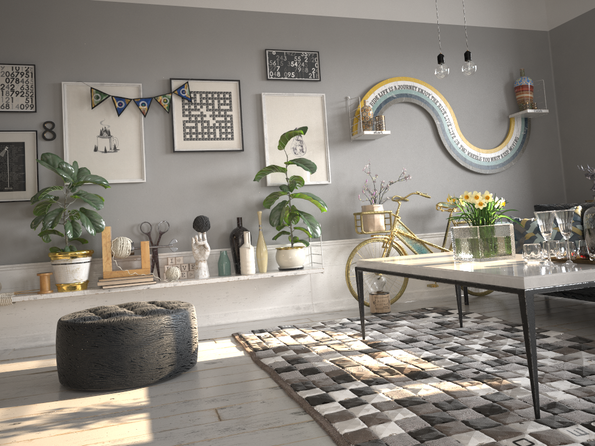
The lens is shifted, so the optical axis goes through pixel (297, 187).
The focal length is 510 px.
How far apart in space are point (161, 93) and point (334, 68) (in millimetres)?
1543

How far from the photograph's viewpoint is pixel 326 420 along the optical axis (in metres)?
1.91

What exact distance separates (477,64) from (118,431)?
4557 mm

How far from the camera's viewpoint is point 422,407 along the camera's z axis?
1.94 metres

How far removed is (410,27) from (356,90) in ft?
2.87

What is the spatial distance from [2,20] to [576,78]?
5.15 meters

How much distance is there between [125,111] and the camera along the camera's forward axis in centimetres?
404

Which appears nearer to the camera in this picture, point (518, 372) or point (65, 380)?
point (518, 372)

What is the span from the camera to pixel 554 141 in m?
5.33

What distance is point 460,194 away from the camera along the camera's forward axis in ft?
16.2

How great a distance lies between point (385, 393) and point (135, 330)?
1222mm

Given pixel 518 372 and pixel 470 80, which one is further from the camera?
pixel 470 80

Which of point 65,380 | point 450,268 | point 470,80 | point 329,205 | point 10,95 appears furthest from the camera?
point 470,80

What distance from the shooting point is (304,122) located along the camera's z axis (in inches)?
177

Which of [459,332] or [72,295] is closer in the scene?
[459,332]

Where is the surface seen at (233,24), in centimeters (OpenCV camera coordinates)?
(-55, -140, 440)

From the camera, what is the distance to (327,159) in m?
4.52

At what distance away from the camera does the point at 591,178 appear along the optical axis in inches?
85.6

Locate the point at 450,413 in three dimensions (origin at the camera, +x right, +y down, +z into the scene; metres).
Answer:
(0.56, 0.82, 1.87)

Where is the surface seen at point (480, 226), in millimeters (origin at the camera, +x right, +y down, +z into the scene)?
(877, 187, 2467)

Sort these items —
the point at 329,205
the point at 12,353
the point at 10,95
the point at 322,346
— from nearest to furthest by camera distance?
the point at 322,346
the point at 12,353
the point at 10,95
the point at 329,205

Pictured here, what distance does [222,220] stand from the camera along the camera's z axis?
4.22 meters

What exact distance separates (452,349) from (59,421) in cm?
194
